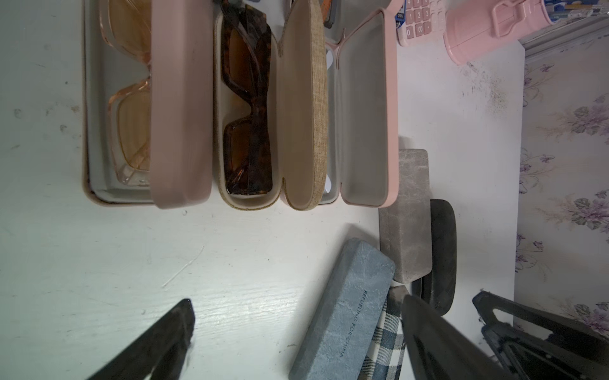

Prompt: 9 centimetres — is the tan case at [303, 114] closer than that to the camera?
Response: No

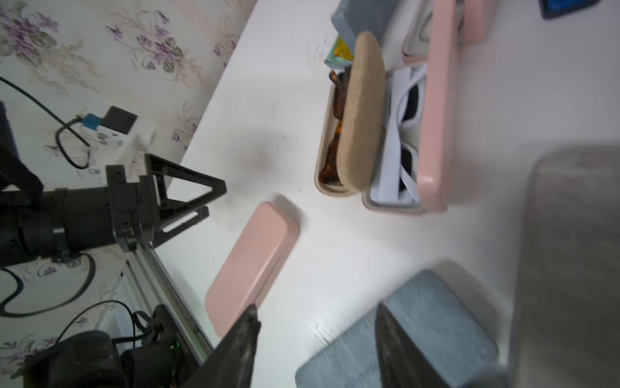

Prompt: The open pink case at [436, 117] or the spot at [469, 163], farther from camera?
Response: spot at [469, 163]

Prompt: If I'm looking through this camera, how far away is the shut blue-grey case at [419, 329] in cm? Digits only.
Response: 16.4

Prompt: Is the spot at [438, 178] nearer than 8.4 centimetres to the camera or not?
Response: No

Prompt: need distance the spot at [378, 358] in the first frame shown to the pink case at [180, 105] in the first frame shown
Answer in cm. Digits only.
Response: 30.0

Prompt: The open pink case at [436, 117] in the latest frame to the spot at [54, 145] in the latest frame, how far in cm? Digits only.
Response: 62.4

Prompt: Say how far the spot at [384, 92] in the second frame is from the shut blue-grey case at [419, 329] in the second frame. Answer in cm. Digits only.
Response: 21.0

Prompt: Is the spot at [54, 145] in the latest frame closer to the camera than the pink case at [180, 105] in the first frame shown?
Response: No

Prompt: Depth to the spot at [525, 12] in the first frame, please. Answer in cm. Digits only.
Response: 28.8

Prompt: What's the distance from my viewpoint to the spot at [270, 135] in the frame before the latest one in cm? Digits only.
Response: 19.6

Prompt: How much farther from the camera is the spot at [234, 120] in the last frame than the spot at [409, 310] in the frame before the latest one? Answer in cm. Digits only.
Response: 35.3

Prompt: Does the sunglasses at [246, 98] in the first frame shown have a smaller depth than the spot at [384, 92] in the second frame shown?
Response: Yes

